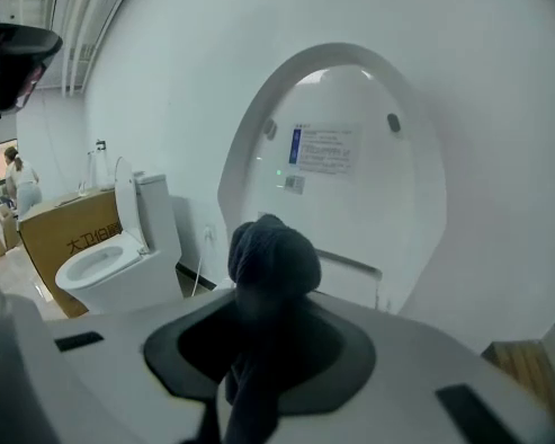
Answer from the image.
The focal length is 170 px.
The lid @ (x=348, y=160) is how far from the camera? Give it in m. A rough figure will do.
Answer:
around 0.29 metres
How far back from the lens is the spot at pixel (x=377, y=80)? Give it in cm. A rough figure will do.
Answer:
around 23 centimetres
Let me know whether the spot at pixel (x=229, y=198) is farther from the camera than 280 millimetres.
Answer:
yes
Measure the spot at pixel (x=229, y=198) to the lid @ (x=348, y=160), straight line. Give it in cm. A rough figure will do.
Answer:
around 26 centimetres
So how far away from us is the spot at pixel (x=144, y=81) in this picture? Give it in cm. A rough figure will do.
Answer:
around 60 centimetres
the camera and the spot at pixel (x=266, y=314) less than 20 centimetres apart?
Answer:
yes
